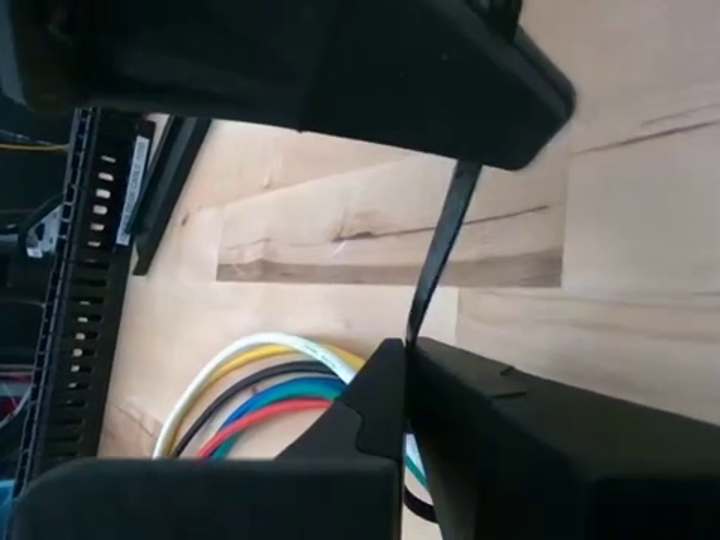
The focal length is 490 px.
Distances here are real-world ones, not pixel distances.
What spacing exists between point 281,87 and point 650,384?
0.096 m

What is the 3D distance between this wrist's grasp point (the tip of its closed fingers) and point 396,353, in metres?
0.015

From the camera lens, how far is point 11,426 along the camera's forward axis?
1.511 ft

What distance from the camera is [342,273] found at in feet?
0.611

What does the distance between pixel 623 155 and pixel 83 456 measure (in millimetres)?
439

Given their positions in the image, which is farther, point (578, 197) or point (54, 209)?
point (54, 209)

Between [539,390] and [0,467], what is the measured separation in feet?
1.959

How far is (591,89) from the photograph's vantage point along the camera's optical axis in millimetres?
121

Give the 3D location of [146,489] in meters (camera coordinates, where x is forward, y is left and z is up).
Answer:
(0.036, 0.016, -0.016)

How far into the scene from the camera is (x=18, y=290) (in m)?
0.483

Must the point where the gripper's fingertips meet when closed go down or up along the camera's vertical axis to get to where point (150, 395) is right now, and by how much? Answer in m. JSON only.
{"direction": "down", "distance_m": 0.066}

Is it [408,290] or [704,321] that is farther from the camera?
[408,290]

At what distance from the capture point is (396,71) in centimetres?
7.5

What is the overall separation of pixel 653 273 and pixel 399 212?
82 millimetres

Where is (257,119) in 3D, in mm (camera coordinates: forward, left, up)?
(84, 18, 26)

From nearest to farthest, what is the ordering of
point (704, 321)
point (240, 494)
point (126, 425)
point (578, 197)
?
point (240, 494), point (704, 321), point (578, 197), point (126, 425)

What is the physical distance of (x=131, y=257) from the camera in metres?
0.397

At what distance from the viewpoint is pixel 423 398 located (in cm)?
7.8

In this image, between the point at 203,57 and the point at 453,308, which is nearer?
the point at 203,57

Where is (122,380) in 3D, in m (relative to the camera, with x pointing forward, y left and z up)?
(0.374, 0.185, -0.086)

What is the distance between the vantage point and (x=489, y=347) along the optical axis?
13.4 centimetres

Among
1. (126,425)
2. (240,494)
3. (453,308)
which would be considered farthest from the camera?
(126,425)

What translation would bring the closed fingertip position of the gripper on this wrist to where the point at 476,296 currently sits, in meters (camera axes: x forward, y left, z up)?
(0.030, -0.023, 0.012)

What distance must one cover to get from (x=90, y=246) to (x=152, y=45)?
0.367m

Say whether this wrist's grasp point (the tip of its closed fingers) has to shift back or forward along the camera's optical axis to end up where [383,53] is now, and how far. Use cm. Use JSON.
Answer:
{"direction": "back", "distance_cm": 3.6}

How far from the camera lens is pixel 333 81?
0.077 meters

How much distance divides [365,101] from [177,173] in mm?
279
